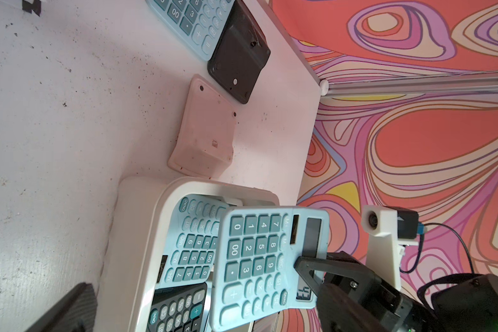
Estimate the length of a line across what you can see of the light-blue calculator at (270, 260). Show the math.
Real span ≈ 11.7 cm
Edges: (265, 316), (275, 207)
Apparent span = √((275 - 265)² + (316 - 207)²) = 109 px
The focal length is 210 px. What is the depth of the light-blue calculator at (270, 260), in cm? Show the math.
Distance = focal length × real span / apparent span = 210 × 11.7 / 109 = 22.5 cm
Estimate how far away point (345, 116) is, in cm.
74.0
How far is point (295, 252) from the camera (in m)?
0.258
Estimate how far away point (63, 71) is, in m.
0.226
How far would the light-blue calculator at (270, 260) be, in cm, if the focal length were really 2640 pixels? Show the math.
Distance = focal length × real span / apparent span = 2640 × 11.7 / 109 = 283.4 cm
